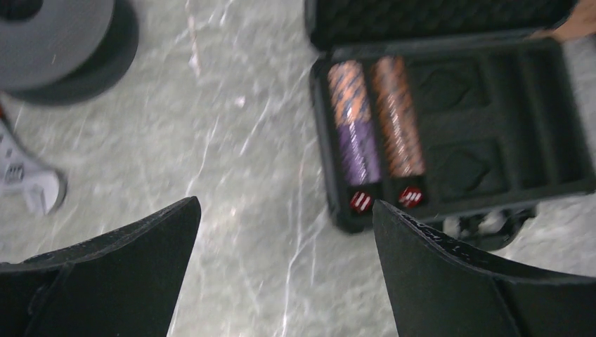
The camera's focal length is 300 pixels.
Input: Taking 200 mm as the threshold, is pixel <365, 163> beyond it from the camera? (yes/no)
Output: yes
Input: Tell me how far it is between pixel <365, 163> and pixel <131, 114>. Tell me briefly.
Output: Somewhere around 295 mm.
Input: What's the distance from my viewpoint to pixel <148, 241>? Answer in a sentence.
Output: It's about 99 mm away.
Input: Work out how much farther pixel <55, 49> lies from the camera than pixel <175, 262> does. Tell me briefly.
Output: By about 195 mm.
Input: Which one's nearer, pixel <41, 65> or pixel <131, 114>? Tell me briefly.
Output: Pixel <41, 65>, it seems.
